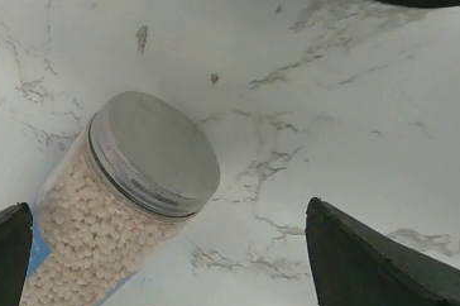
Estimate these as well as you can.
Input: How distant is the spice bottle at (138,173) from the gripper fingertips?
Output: Approximately 3.9 cm
